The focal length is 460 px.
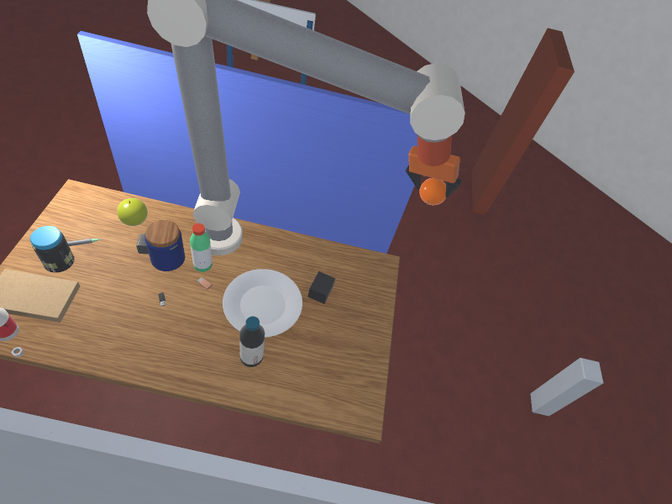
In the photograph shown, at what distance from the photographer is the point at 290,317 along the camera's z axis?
1187 mm

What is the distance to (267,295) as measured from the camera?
4.031 ft

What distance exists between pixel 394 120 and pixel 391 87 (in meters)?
0.494

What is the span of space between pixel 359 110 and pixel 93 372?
95.8cm

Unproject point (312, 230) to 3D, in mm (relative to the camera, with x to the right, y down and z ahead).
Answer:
(-89, -82, 1750)

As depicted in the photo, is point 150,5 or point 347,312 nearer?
point 150,5

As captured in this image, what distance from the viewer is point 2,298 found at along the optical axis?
1086mm

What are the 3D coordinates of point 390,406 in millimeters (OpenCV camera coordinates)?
(227, 648, 1908)

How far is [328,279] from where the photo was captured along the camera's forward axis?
124.1 centimetres

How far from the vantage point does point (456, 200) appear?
8.995 ft

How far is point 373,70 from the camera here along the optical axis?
82.1 cm

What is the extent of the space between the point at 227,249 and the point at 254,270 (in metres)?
0.098

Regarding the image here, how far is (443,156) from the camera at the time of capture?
0.962 m

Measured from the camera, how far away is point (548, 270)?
2.519 m

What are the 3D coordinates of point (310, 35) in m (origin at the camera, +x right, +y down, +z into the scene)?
(-0.045, -0.382, 0.805)

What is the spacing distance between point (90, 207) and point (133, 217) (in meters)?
0.168

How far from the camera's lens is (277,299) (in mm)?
1226

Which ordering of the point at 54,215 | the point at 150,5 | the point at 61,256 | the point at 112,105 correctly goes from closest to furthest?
1. the point at 150,5
2. the point at 61,256
3. the point at 54,215
4. the point at 112,105

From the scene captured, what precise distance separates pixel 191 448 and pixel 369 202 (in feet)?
3.669

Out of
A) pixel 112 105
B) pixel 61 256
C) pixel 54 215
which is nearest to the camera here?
pixel 61 256

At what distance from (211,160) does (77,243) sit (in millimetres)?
484

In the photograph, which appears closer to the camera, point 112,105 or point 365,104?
point 365,104

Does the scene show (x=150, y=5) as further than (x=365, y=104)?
No
